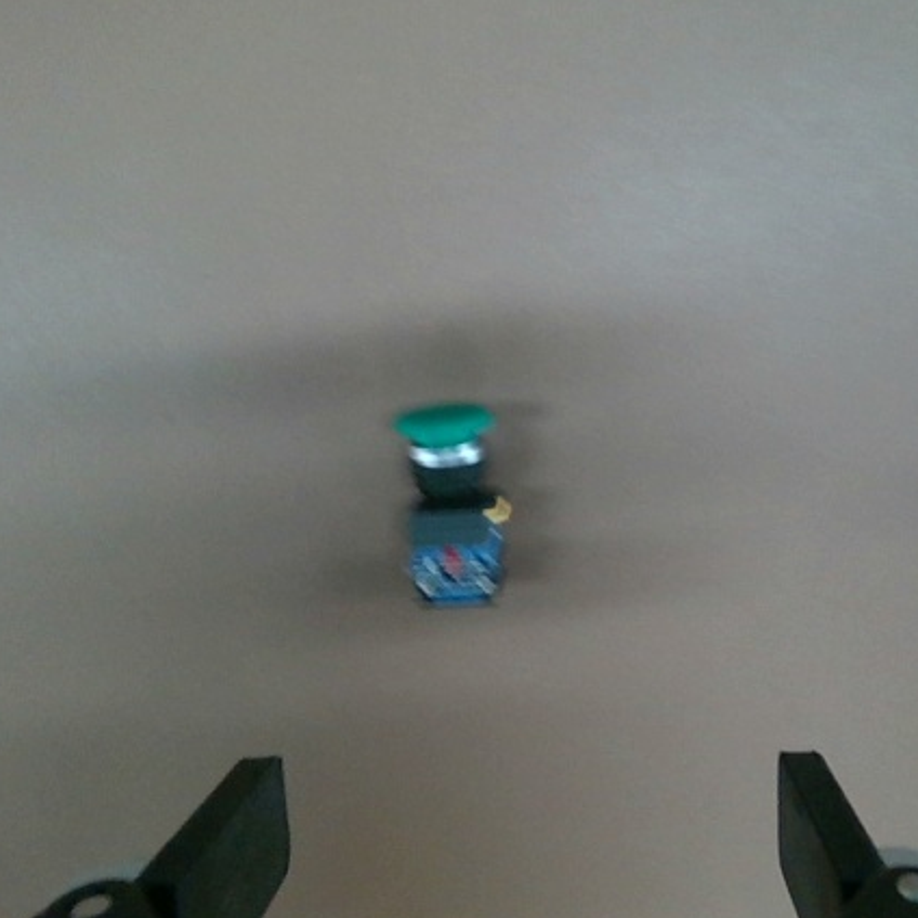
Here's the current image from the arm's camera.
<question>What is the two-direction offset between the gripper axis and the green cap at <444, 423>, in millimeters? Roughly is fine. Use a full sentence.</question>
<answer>The gripper should go 44 mm to the left and 56 mm up.</answer>
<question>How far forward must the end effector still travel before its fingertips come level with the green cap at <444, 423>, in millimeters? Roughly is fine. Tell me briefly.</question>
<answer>Close to 179 mm.</answer>
